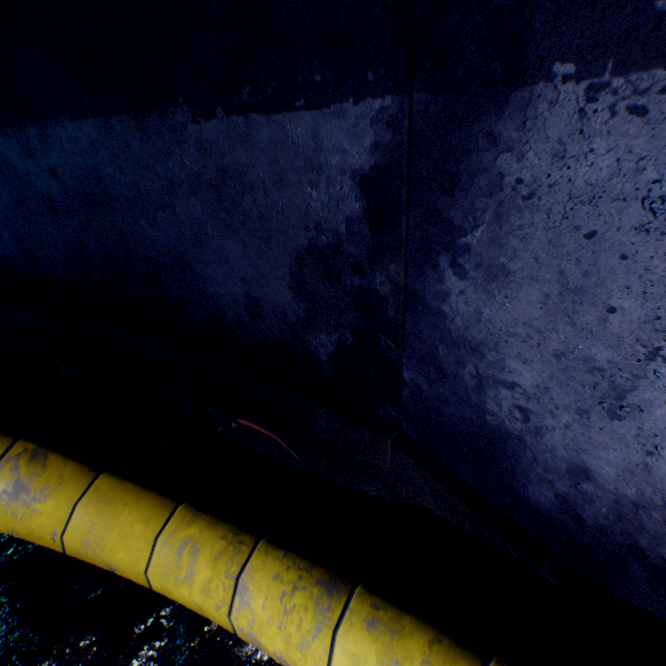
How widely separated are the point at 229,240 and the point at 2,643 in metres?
2.20

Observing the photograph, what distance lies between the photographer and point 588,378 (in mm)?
1081

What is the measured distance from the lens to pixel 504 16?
934 millimetres

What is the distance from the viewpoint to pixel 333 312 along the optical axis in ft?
6.43

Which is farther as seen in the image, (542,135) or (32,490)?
(32,490)

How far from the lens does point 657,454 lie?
1.00 m

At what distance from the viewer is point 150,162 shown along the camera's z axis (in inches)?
93.5

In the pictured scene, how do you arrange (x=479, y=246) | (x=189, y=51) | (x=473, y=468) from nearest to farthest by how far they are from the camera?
1. (x=479, y=246)
2. (x=473, y=468)
3. (x=189, y=51)

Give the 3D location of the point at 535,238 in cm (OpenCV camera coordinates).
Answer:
(59, -28, 107)

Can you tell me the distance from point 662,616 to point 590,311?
3.31 ft

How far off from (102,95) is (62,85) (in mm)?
402

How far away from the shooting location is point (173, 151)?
2230mm

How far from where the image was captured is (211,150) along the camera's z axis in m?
2.02

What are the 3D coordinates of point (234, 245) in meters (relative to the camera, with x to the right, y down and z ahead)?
(-0.61, -0.54, 2.27)

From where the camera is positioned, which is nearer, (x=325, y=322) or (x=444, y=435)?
(x=444, y=435)

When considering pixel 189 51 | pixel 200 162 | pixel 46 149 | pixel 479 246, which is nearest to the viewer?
pixel 479 246

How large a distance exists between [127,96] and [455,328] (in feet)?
7.68

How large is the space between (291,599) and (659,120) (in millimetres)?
1786

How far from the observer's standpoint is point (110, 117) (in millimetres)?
2357

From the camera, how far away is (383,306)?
1723mm

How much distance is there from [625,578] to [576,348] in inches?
31.8

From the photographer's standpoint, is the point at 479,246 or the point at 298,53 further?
the point at 298,53

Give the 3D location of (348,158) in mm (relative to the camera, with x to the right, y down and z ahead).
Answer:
(67, -718, 1500)
